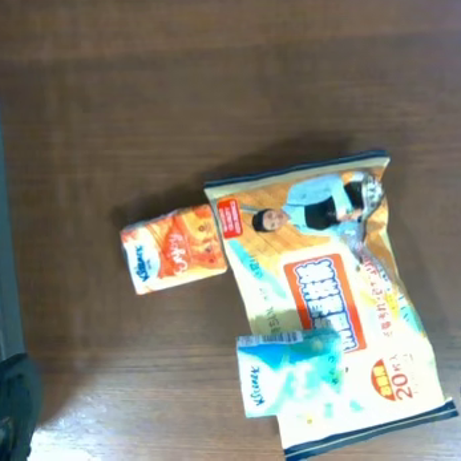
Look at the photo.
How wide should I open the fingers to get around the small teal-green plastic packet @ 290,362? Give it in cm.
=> Around 7.1 cm
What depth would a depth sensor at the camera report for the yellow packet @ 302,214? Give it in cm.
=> Around 30.4 cm
